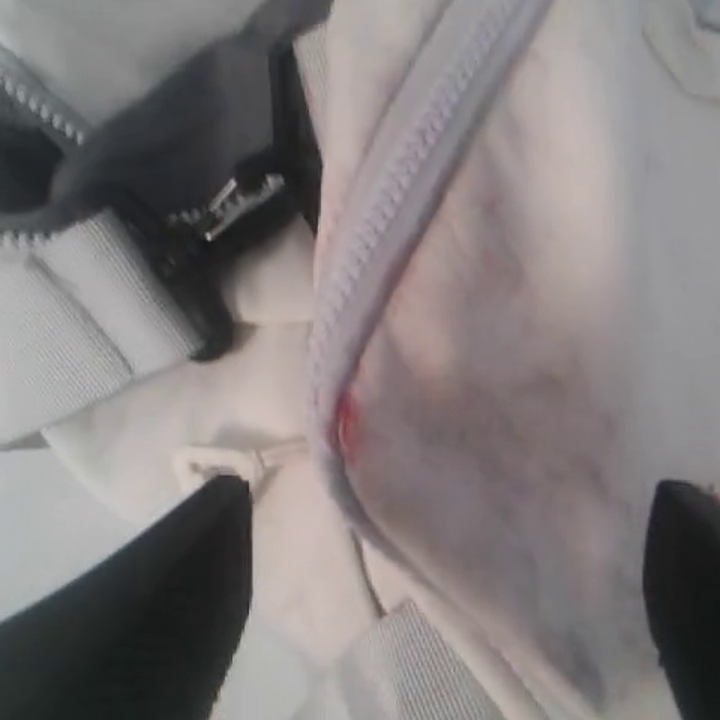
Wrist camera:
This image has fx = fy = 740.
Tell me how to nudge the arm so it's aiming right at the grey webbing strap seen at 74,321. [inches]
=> 3.7 in to the left, 0.3 in up
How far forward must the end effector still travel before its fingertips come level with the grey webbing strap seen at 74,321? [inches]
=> 2.9 in
